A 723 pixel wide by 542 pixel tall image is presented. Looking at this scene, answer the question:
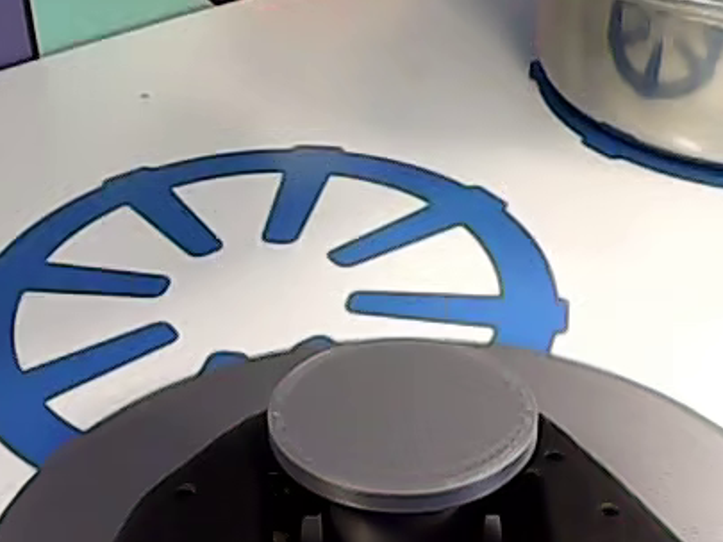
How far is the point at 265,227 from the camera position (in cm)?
20.8

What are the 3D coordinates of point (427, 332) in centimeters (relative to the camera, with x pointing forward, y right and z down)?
(18.0, 1.0, 0.9)

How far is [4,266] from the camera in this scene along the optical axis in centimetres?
20.2

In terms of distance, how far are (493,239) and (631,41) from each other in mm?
47

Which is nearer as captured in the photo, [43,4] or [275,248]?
[275,248]

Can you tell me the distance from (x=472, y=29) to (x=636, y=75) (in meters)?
0.074

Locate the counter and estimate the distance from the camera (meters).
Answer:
(349,86), 0.257 meters

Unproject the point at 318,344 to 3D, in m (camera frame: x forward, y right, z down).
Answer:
(0.178, -0.006, 0.011)

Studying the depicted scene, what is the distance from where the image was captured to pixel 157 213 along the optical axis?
0.703 ft

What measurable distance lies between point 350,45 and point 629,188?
0.293 feet

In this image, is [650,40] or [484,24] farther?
[484,24]

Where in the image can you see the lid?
(402, 521)

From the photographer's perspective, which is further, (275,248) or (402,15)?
(402,15)

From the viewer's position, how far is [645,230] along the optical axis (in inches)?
7.93

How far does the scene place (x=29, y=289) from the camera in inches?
7.68

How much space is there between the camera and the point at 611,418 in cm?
15.1

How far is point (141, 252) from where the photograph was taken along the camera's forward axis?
203 mm

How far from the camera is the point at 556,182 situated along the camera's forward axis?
8.56 inches

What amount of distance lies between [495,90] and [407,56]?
0.027 metres
